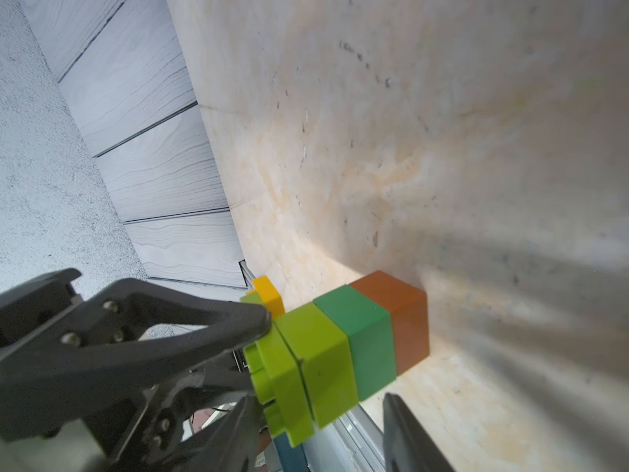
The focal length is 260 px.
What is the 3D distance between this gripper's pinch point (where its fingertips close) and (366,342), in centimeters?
2.5

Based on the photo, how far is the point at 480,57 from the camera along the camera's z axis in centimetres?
6.4

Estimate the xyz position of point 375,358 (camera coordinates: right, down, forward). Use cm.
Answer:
(2.3, 4.4, 9.8)

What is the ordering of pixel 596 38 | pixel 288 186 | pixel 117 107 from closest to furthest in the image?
1. pixel 596 38
2. pixel 288 186
3. pixel 117 107

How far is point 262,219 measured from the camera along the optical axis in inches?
12.86

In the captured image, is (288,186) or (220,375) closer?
(220,375)

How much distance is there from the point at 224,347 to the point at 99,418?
64mm

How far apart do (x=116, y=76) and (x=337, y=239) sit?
24.61 inches

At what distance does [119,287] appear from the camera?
12.1 centimetres

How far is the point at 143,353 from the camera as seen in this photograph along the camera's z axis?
0.086m

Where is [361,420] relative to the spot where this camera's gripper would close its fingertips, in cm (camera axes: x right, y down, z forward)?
(3.7, 9.1, 12.4)

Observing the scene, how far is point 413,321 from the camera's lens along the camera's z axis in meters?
0.102

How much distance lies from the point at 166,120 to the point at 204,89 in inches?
9.11

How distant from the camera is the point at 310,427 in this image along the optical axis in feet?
0.301

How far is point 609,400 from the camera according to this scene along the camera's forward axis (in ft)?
0.186

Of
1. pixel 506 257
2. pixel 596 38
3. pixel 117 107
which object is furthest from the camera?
pixel 117 107

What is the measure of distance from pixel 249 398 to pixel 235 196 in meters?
0.411

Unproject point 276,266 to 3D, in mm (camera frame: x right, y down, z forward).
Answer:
(-48, 37, 335)

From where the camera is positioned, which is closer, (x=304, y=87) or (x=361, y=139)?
(x=361, y=139)

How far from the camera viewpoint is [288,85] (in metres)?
0.160

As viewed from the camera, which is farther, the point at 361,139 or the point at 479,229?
the point at 361,139

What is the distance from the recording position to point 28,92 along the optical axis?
51.7 centimetres

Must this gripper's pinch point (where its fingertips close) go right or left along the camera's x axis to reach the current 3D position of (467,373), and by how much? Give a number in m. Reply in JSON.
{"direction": "right", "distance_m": 0.053}

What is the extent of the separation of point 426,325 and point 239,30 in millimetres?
228

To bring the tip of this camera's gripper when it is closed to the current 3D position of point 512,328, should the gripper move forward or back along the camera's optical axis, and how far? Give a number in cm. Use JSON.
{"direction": "back", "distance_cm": 1.9}

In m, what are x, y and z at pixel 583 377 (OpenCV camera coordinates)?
(0.065, 0.032, 0.060)
